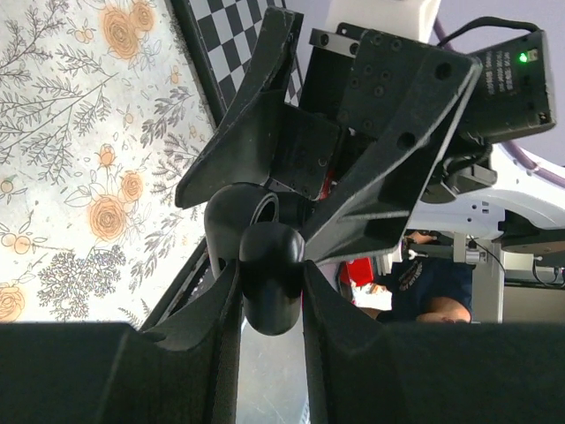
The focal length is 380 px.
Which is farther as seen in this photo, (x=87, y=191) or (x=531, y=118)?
(x=87, y=191)

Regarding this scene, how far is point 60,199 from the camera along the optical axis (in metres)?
0.29

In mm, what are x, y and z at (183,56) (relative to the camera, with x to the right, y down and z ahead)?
(-114, -178, 435)

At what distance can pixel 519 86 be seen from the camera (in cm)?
21.8

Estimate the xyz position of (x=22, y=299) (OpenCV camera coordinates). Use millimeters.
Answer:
(-185, 62, 266)

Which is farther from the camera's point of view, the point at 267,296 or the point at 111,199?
the point at 111,199

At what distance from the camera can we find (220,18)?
0.47 meters

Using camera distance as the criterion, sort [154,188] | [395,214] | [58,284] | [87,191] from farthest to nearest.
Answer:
1. [154,188]
2. [87,191]
3. [58,284]
4. [395,214]

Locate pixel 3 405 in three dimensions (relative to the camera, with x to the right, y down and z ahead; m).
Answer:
(-0.022, 0.015, 0.029)

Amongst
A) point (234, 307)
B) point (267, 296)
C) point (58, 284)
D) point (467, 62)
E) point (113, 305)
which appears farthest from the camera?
point (113, 305)

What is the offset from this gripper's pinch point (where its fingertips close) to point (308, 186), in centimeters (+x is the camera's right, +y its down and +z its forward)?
(1.9, -3.6, 8.5)

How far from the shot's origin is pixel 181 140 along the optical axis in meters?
0.43

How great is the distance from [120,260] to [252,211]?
255 mm

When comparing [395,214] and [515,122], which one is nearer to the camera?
[395,214]

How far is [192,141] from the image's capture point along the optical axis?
449 mm

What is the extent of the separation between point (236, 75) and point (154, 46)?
0.13m

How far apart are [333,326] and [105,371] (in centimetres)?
5.5

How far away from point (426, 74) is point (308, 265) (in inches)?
4.03

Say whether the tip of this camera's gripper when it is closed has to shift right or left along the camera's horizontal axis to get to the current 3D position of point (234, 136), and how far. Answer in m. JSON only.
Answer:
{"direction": "left", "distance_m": 0.022}

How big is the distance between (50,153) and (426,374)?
0.32 meters

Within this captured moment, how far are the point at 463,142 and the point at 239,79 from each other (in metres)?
0.33

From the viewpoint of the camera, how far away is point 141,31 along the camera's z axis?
37.6 centimetres

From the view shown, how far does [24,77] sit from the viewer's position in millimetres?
270

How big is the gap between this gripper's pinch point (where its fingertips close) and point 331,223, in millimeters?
33

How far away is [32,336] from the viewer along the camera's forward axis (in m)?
0.03

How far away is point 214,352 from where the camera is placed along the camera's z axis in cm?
7.3

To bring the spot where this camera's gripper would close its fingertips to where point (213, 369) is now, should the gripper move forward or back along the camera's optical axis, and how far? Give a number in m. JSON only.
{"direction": "back", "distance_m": 0.079}
